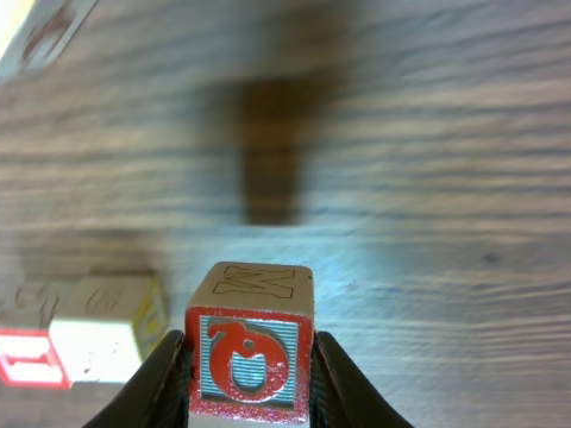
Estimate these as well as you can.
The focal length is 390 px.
Not the pixel distance, the real one: how far is the block at (250, 358) from the spot at pixel (562, 133), in mm?
Answer:
112
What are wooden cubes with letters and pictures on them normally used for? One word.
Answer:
Play
Compare the depth of the spot at pixel (209, 372) and the spot at pixel (346, 266); which is closer to the camera?
Answer:
spot at pixel (209, 372)
Estimate the camera's range to the block at (250, 358). (Unit: mm)
Answer:
86
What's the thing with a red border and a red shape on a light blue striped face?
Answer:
It's a wooden toy block with a picture printed on its side.
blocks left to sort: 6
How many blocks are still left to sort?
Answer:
There are 6 blocks left to sort.
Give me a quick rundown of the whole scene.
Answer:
A dark gripper is at the bottom of the frame with a toy block between its fingers, above a worn wood-grain surface. More blocks sit together at the lower left, and a blurry yellow and grey item is partly in view at the top left corner. A blurred dark shadow falls across the upper middle of the surface.
